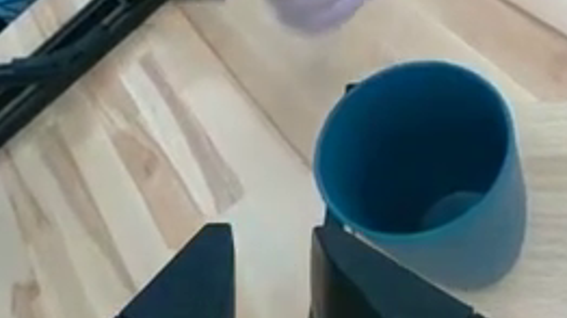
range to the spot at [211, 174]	643 mm
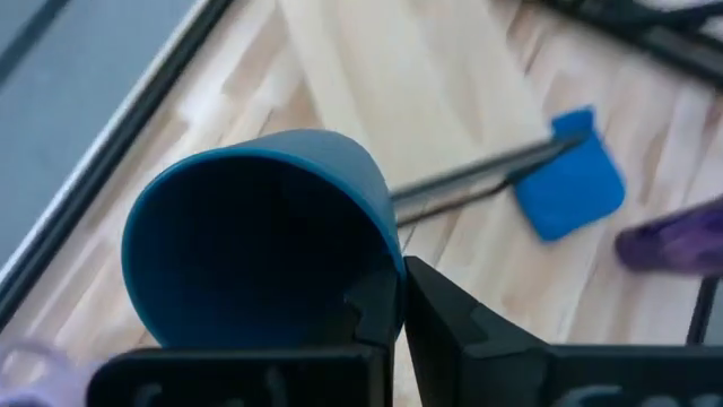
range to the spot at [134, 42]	1380 mm
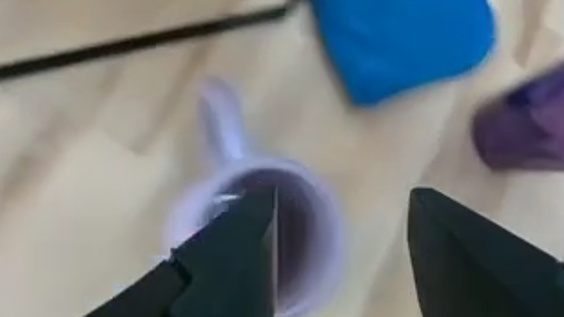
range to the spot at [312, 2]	424 mm
